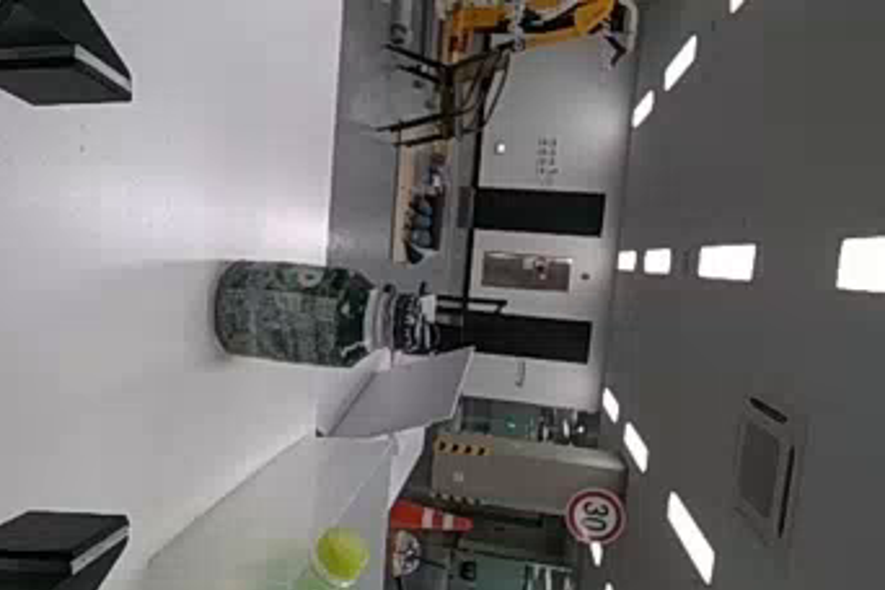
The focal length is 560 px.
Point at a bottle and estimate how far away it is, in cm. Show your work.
Position in the image: (337, 560)
Opposite edges: (307, 570), (354, 585)
Apparent size = sqrt((354 - 307)^2 + (585 - 570)^2) = 49 px
Actual size: about 2.8 cm
Distance = focal length * actual size / apparent size = 560 * 2.8 / 49 = 32.0 cm
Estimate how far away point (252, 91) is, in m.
0.39
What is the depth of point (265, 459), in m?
0.47
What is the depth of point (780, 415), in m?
3.56
